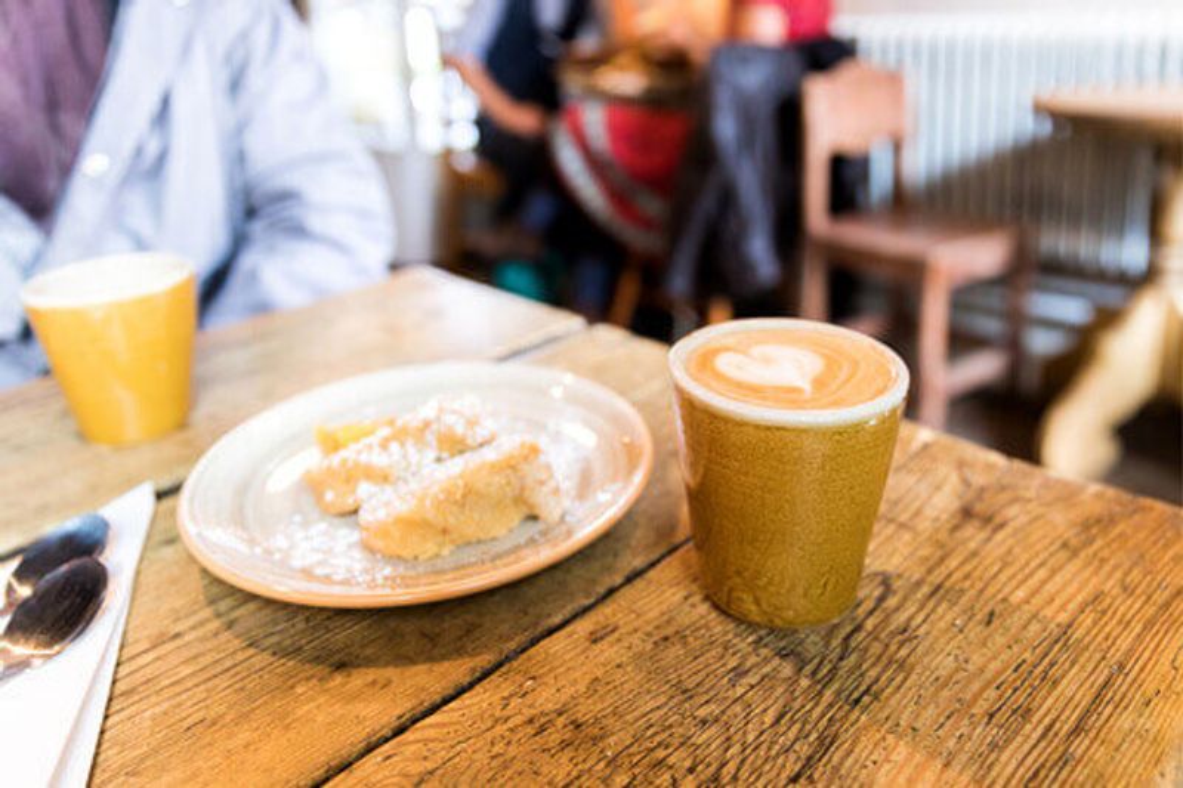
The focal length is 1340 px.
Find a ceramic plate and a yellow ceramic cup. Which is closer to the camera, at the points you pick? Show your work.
Ceramic plate: at (329, 553), depth: about 49.6 cm
Yellow ceramic cup: at (119, 342), depth: about 59.6 cm
Comparison: 49.6 < 59.6
Answer: ceramic plate
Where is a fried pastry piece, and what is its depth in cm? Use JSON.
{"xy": [463, 501], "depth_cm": 48.7}
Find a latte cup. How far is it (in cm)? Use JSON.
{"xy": [785, 460], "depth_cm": 42.9}
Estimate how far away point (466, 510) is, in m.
0.49
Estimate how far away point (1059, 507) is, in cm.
53.2
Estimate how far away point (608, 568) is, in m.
0.50
